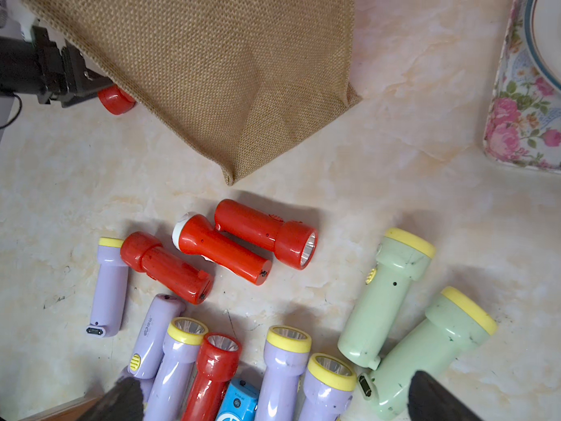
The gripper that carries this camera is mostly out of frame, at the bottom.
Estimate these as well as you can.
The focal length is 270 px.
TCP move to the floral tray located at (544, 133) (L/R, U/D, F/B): 0.255 meters to the right / 0.052 meters up / 0.213 meters forward
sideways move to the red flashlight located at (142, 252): 0.169 meters to the left
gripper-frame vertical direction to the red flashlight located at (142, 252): down
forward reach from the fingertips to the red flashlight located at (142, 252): 0.234 meters
